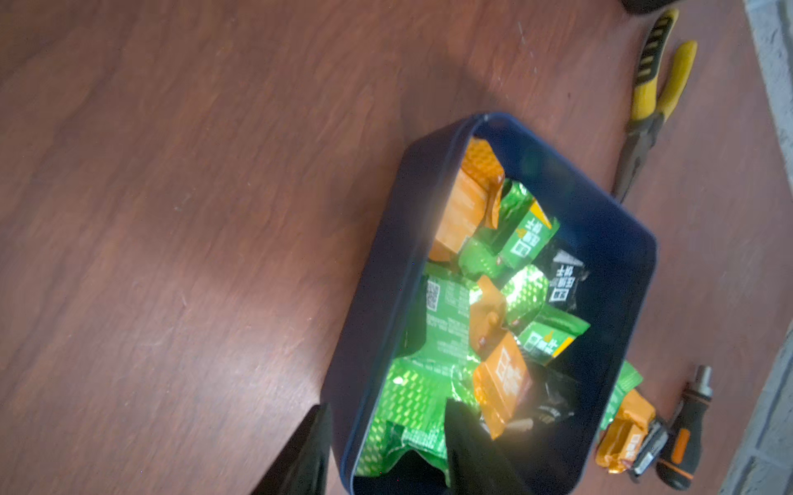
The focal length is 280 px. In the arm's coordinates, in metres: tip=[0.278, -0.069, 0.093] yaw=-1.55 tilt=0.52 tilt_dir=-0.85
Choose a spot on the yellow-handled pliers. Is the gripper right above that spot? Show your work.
Yellow-handled pliers: pixel (651, 112)
Going straight down, the gripper lands at: (357, 354)
Error right in the image ≈ 0.277 m
Error up in the image ≈ 0.142 m
Image right, in the arm's axes = (cos(yaw), sin(yaw)) = (cos(-1.55), sin(-1.55)) = (0.021, -1.000)
Image up, in the arm's axes = (-sin(yaw), cos(yaw)) = (1.000, 0.021)
Move = error right * image right + error up * image up = 0.277 * (0.021, -1.000) + 0.142 * (1.000, 0.021) = (0.148, -0.274) m
Target = tip + move = (0.278, -0.069) + (0.148, -0.274) = (0.426, -0.343) m
Distance to move = sqrt(0.148^2 + (-0.274)^2) = 0.311 m
Lined up (within 0.02 m)? 0.311 >= 0.02, so no
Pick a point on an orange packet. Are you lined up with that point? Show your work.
Orange packet: pixel (502, 378)
Going straight down, the gripper lands at: (357, 354)
Error right in the image ≈ 0.091 m
Error up in the image ≈ -0.033 m
Image right, in the arm's axes = (cos(yaw), sin(yaw)) = (cos(-1.55), sin(-1.55)) = (0.021, -1.000)
Image up, in the arm's axes = (-sin(yaw), cos(yaw)) = (1.000, 0.021)
Move = error right * image right + error up * image up = 0.091 * (0.021, -1.000) + (-0.033) * (1.000, 0.021) = (-0.031, -0.092) m
Target = tip + move = (0.278, -0.069) + (-0.031, -0.092) = (0.247, -0.161) m
Distance to move = sqrt((-0.031)^2 + (-0.092)^2) = 0.097 m
Lined up (within 0.02 m)? 0.097 >= 0.02, so no
